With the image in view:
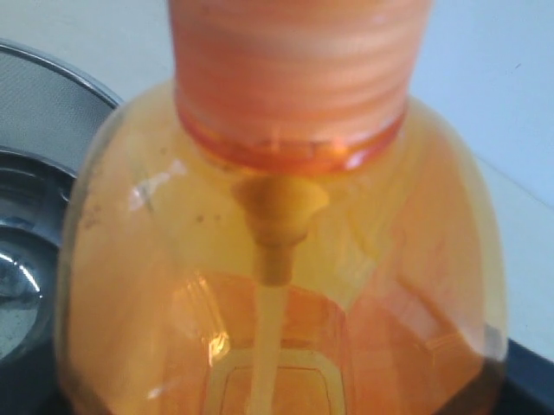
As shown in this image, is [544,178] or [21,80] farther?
[544,178]

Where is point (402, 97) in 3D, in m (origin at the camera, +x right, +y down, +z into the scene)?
(0.128, -0.093, 0.433)

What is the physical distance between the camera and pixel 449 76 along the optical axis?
1.328 ft

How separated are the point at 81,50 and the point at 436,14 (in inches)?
11.69

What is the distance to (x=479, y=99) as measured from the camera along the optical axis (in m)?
0.407

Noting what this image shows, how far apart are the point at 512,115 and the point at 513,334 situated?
198 mm

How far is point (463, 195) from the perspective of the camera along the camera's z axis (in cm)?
43.4

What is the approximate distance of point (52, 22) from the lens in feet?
1.105

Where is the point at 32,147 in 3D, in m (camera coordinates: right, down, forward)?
(-0.127, -0.022, 0.224)

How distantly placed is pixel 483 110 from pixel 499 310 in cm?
18.6

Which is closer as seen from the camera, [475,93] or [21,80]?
[21,80]

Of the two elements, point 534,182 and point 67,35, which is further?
point 534,182

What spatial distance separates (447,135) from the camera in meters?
0.440

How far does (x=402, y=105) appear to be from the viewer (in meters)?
0.436

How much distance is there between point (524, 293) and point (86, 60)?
435mm

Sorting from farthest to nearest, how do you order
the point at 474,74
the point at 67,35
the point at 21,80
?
the point at 474,74, the point at 67,35, the point at 21,80

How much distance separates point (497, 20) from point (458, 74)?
57mm

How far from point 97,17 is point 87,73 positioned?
2.42 inches

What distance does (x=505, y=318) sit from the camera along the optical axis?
380 mm

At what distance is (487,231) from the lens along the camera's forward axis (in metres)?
0.425

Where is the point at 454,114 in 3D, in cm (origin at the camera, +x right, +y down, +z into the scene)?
(17.8, -7.4, 42.8)

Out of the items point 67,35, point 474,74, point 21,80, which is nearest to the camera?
point 21,80

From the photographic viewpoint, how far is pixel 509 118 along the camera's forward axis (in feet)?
1.338
